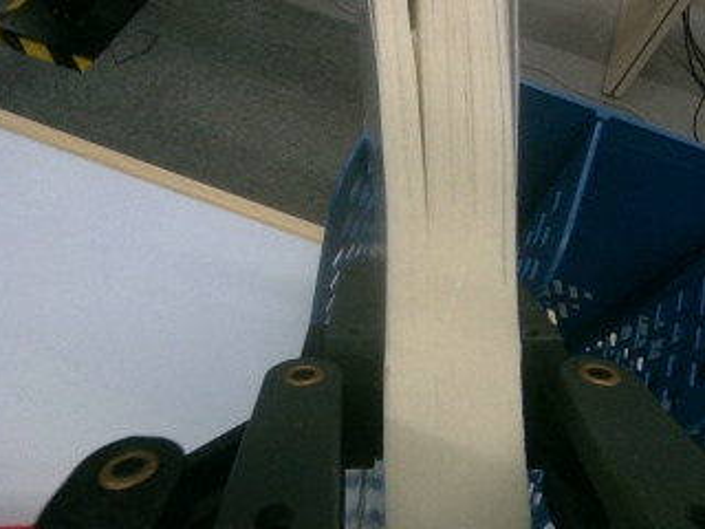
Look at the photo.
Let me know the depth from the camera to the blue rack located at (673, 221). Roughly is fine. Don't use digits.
Twenty-two centimetres.

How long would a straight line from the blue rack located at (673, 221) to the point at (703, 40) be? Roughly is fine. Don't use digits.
One hundred eighty-three centimetres.

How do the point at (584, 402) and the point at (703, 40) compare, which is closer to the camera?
The point at (584, 402).

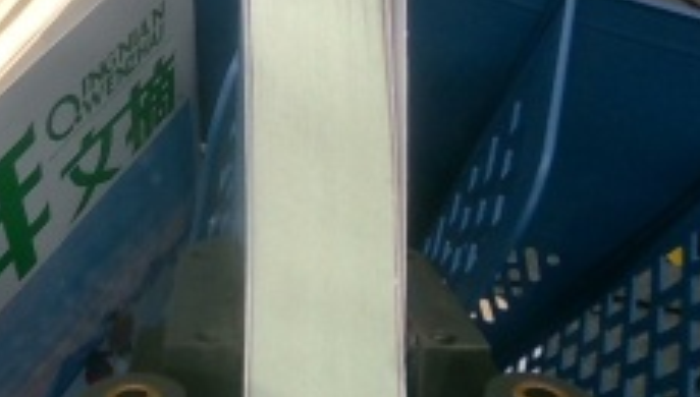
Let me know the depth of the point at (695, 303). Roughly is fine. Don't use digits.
Twenty-five centimetres.

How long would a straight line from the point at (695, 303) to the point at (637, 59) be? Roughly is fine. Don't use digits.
Nine centimetres.

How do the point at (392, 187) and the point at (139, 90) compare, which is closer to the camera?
The point at (392, 187).

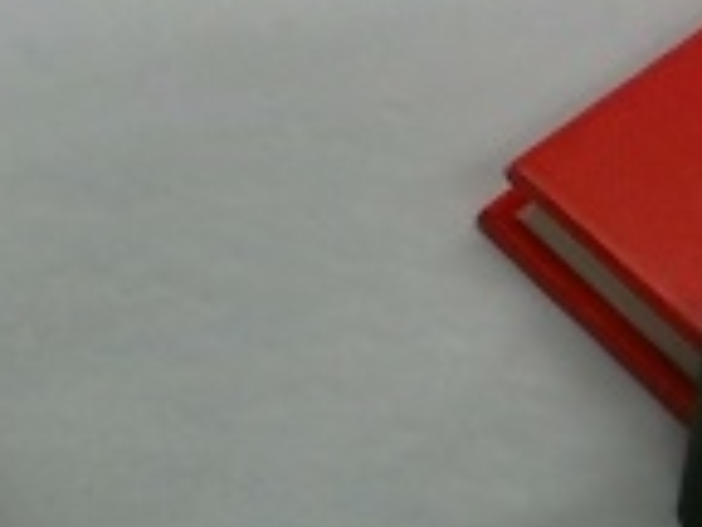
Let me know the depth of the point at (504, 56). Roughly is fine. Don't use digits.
Thirteen centimetres.

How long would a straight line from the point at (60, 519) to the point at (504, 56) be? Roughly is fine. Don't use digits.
Eight centimetres.

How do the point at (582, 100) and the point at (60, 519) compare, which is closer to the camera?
The point at (60, 519).

